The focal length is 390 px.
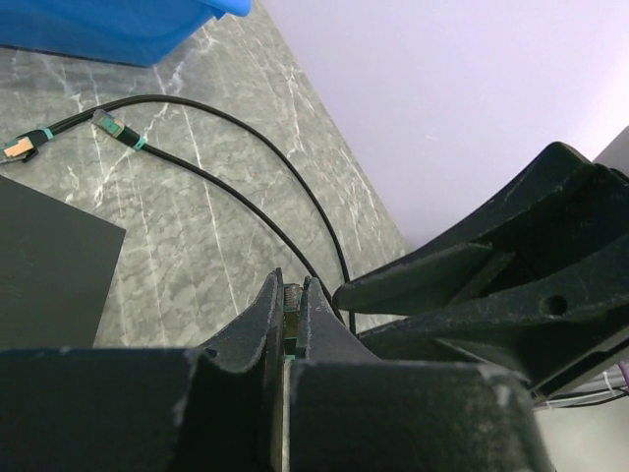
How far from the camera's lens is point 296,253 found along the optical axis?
1.505 feet

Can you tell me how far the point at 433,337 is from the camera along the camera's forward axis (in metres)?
0.150

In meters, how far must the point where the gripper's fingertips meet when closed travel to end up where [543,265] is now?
0.110

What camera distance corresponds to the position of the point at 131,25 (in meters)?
0.329

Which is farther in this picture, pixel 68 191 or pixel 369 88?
pixel 369 88

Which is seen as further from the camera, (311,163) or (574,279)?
(311,163)

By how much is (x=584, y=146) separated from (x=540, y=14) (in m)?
0.213

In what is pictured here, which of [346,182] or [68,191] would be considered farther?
[346,182]

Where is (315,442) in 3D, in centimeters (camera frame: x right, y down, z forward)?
(0.0, 1.6, 2.9)

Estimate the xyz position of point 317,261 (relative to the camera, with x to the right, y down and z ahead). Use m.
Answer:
(0.006, 0.029, 0.494)

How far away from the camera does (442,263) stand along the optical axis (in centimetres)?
16.9

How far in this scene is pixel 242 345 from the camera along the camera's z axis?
8.1cm

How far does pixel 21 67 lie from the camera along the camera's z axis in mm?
300

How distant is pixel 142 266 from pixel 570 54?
0.662m

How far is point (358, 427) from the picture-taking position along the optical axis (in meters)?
0.030

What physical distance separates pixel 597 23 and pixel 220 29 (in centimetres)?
55.2

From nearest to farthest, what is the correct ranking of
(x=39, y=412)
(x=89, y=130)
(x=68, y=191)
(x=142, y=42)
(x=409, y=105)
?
(x=39, y=412), (x=68, y=191), (x=89, y=130), (x=142, y=42), (x=409, y=105)

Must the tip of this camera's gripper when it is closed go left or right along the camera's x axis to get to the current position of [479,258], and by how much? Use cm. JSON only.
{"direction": "right", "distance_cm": 8.0}

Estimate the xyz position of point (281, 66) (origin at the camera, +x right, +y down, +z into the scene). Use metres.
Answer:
(-0.057, -0.309, 0.688)

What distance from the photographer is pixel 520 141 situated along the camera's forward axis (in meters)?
0.637

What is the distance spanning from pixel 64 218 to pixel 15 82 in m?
0.133

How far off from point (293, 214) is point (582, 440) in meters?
0.858

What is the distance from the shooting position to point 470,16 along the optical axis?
62.0cm

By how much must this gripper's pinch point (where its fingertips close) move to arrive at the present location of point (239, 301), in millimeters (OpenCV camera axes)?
(-64, 41, 213)

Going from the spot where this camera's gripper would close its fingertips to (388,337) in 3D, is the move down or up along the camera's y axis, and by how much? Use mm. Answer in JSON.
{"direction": "down", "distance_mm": 21}

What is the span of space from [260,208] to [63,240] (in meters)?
0.235

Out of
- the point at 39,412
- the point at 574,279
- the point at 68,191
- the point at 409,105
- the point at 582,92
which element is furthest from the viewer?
the point at 409,105
